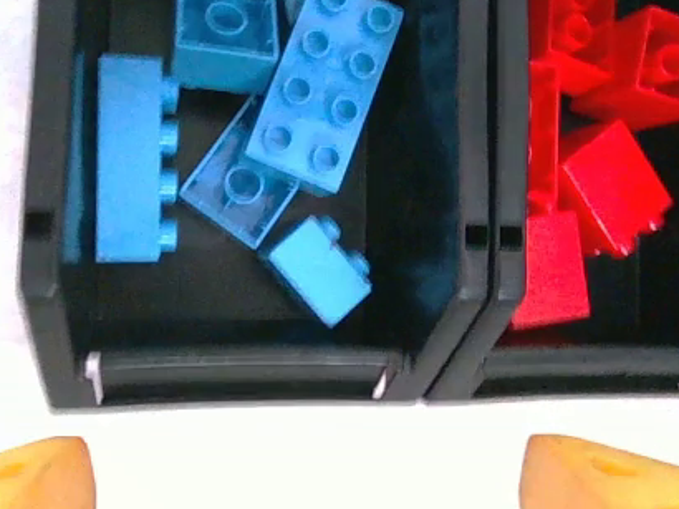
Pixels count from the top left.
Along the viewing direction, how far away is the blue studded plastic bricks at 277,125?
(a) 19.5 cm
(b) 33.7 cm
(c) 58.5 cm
(a)
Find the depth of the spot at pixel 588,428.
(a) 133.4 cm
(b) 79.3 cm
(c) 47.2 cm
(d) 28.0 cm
(d)
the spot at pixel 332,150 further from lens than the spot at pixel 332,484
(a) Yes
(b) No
(b)
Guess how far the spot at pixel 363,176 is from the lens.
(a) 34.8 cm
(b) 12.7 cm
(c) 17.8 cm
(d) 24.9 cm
(d)
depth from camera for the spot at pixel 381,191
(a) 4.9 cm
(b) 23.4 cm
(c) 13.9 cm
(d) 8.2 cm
(b)
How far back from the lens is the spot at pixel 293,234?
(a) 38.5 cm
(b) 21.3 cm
(b)
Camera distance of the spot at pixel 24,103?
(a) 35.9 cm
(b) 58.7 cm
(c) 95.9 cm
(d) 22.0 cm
(d)
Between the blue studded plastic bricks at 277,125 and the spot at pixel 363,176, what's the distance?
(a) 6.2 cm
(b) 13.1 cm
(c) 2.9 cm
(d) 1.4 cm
(a)
